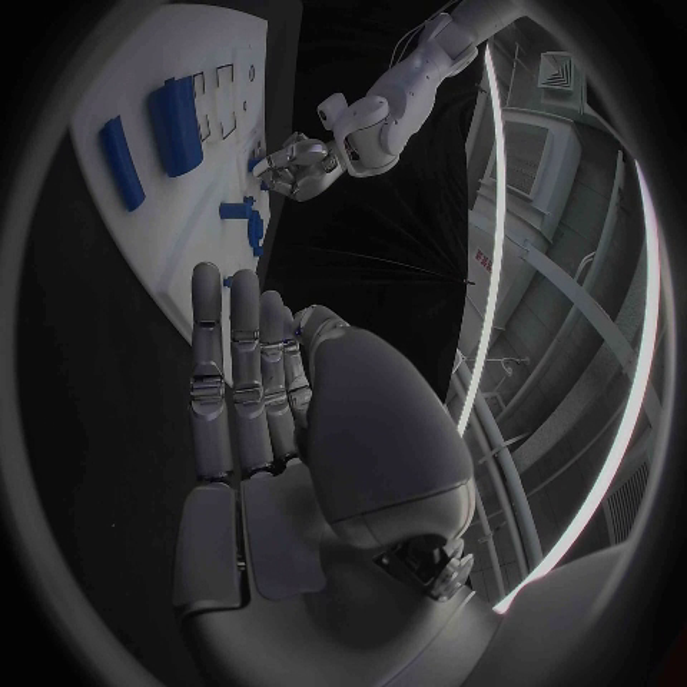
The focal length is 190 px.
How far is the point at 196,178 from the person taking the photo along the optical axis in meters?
0.133

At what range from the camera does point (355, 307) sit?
89.2cm

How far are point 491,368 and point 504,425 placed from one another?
0.683 meters

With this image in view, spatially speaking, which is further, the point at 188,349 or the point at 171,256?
the point at 188,349

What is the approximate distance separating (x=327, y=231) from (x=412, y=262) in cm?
45.3

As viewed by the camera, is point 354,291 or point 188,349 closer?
point 188,349

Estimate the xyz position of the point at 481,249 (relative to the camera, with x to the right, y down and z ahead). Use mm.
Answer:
(1934, -995, 2051)

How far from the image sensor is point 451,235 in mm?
948

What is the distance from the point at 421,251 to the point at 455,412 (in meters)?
2.138

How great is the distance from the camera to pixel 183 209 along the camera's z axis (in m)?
0.126

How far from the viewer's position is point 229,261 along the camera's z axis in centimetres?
22.7

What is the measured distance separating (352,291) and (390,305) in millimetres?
199

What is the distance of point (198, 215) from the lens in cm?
14.5

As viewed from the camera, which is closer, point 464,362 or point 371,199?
point 371,199

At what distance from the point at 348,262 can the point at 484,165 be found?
290.6 centimetres

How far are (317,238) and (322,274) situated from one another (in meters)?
0.132

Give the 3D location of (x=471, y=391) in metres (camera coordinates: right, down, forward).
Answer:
(1.214, 0.356, 1.480)

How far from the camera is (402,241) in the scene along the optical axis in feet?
2.922

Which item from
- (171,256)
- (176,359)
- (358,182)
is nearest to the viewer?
(171,256)

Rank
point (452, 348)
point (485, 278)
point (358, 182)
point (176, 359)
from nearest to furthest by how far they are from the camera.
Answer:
point (176, 359)
point (358, 182)
point (452, 348)
point (485, 278)

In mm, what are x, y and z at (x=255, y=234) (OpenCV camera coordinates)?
(-154, -164, 324)

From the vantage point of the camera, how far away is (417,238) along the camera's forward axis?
90.4 cm

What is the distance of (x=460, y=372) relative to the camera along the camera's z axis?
220.3cm
